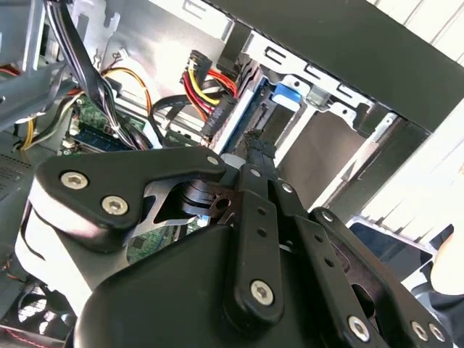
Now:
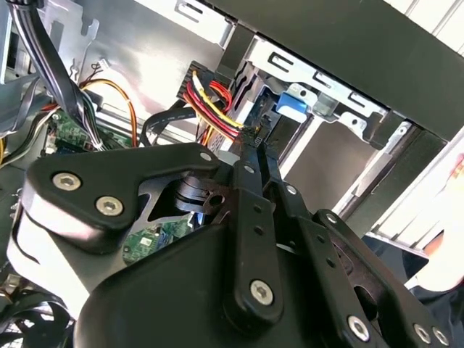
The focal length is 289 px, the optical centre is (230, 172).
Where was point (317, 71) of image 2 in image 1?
[307, 64]
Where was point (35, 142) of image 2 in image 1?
[60, 124]
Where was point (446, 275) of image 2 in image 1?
[450, 272]
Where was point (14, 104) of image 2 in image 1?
[44, 88]
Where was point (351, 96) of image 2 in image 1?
[339, 88]
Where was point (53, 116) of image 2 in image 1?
[77, 100]
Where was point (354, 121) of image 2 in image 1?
[345, 111]
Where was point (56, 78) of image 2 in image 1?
[81, 66]
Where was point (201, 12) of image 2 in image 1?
[205, 10]
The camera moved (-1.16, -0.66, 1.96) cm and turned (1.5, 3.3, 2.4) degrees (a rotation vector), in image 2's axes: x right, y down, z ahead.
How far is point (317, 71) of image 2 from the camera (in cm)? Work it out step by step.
Same point in image 1: (307, 64)
Lens distortion: small
With the camera's turn undone = (307, 64) rotated by (-1.5, -3.3, -2.4) degrees = (284, 71)
Disparity in x = 284 − 317 = -33 px
Pixels from centre = 284 − 230 = 54 px
Depth = (focal length × move right − pixels from centre × move ahead) / disparity = (289 × (-1.16) − 54 × 1.96) / (-33) = (-335.24 − 105.84) / (-33) = -441.08 / (-33) = 13.4 cm
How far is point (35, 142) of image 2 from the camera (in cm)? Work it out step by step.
Same point in image 1: (60, 124)
Lens distortion: small
With the camera's turn undone = (60, 124) rotated by (-1.5, -3.3, -2.4) degrees = (36, 138)
Disparity in y = 138 − 142 = -4 px, too small to triangulate
Estimated depth ≈ 30.9 cm
